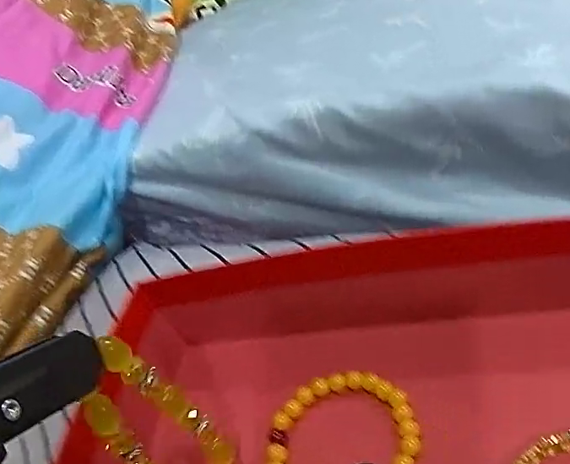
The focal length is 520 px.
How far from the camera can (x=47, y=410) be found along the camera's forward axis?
12.4cm

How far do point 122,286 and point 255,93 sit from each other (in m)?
0.175

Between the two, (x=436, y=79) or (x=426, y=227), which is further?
(x=426, y=227)

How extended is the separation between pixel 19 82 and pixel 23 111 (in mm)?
43

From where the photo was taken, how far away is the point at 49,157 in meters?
0.447

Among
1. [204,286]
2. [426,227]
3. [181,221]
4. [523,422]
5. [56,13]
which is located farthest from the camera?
[56,13]

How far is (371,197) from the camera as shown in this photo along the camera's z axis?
1.159ft

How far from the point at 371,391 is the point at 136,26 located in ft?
1.869

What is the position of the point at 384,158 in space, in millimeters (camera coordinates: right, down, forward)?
(63, -49, 335)

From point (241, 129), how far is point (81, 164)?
16.3cm

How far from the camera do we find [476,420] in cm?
16.8

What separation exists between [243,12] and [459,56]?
0.472 metres

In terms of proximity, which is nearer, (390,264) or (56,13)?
(390,264)

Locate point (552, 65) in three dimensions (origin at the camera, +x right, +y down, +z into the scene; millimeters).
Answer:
(155, -112, 282)

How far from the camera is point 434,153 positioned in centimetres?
31.7

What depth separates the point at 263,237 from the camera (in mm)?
420

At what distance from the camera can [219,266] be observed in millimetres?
222

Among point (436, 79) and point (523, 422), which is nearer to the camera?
point (523, 422)

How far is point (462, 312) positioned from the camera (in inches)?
7.94

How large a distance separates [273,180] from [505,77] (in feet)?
0.569

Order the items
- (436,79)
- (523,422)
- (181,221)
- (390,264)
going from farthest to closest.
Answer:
(181,221)
(436,79)
(390,264)
(523,422)

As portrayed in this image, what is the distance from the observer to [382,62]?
363 mm

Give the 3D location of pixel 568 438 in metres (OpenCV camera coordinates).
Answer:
(0.092, 0.063, 0.141)
